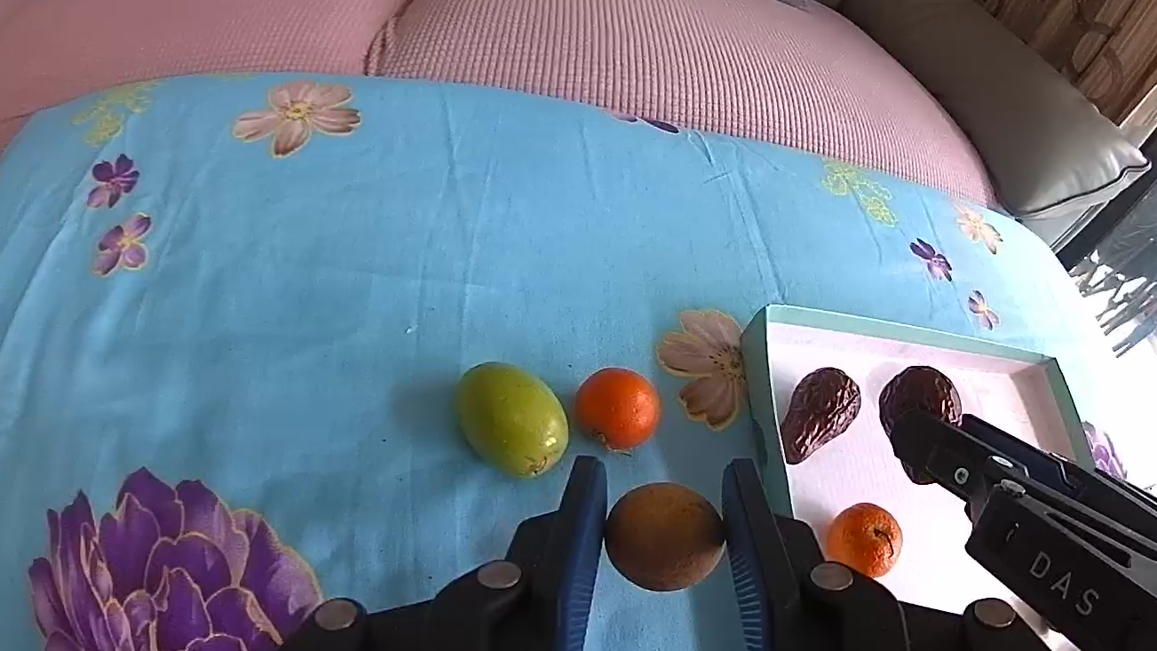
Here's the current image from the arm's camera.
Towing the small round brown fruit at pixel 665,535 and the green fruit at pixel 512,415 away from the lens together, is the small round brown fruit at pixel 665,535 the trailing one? yes
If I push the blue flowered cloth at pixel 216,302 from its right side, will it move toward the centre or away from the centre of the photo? away from the centre
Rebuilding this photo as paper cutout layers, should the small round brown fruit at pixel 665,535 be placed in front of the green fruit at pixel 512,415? yes
